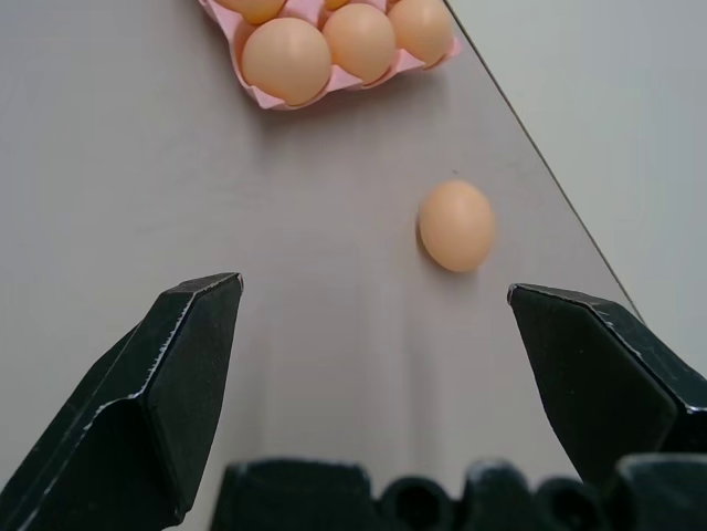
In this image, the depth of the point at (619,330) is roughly 6.7 centimeters.
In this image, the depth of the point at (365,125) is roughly 24.6 centimeters.
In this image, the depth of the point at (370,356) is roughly 20.1 centimeters.
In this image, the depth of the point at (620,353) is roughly 6.5 centimeters.
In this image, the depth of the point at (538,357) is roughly 9.0 centimeters.
